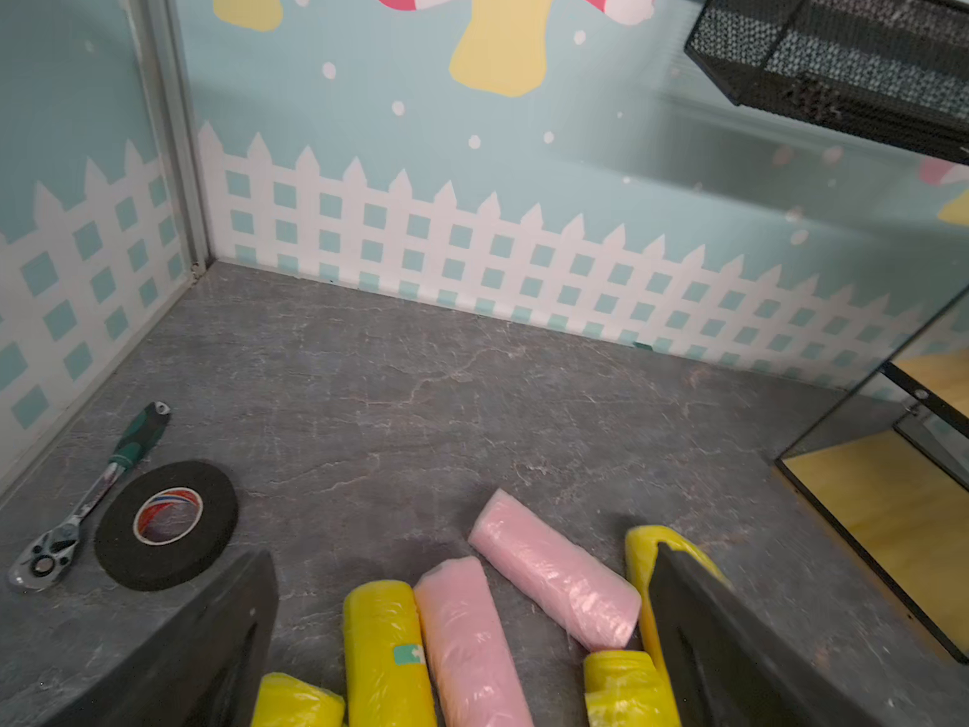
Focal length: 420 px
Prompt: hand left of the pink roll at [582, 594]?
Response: yes

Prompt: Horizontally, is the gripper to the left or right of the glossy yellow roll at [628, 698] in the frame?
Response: left

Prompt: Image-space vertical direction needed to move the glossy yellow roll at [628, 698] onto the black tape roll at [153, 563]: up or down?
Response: up

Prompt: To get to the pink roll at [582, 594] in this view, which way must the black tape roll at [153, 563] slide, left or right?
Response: right

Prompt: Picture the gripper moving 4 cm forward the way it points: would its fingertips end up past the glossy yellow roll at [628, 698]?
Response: no

